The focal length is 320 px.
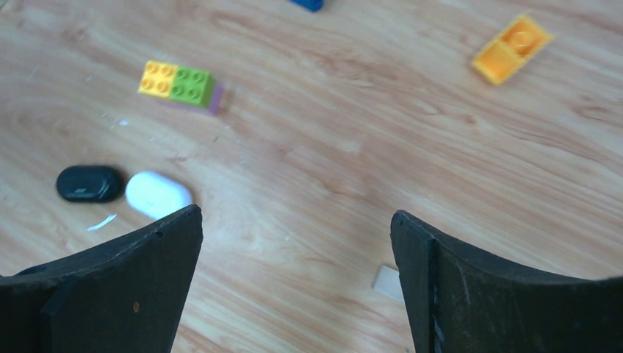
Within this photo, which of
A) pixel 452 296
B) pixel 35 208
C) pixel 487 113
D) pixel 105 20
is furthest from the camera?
pixel 105 20

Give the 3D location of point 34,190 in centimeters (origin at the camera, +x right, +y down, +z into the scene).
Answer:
(-29.3, 1.7, 33.4)

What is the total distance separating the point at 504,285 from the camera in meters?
0.06

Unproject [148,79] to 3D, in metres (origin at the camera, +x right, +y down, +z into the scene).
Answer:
(-0.149, -0.089, 0.293)

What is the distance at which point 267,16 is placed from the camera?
0.34 metres

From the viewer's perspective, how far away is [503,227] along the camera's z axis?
283 millimetres

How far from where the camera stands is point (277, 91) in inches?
12.69

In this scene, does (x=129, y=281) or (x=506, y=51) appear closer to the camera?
(x=129, y=281)

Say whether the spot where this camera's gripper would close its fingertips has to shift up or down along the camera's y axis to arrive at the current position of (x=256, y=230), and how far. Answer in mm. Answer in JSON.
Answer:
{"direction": "down", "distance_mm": 36}

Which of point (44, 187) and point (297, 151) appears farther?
point (44, 187)

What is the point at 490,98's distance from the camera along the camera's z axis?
300 millimetres

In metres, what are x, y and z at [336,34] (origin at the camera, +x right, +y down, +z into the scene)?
(0.030, -0.145, 0.324)

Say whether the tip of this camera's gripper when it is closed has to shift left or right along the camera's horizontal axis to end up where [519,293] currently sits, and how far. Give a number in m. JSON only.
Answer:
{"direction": "right", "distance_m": 0.045}

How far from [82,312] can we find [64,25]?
1.384ft

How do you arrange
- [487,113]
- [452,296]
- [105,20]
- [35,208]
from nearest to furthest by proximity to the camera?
[452,296] < [487,113] < [35,208] < [105,20]

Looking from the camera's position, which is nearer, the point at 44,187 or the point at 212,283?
the point at 212,283

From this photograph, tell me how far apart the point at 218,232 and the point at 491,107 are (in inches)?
11.40

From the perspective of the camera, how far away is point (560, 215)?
0.28m

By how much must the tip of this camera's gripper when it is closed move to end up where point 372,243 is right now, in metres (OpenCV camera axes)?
(0.066, 0.045, 0.143)

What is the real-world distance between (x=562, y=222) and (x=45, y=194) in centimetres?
51.1

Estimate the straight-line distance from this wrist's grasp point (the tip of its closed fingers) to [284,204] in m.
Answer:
0.16

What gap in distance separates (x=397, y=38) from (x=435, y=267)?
0.28m

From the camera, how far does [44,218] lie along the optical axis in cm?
32.9

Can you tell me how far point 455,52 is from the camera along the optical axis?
0.31 meters

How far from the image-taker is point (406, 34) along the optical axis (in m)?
0.32

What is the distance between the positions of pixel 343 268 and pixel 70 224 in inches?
11.20

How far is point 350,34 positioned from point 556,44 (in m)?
0.20
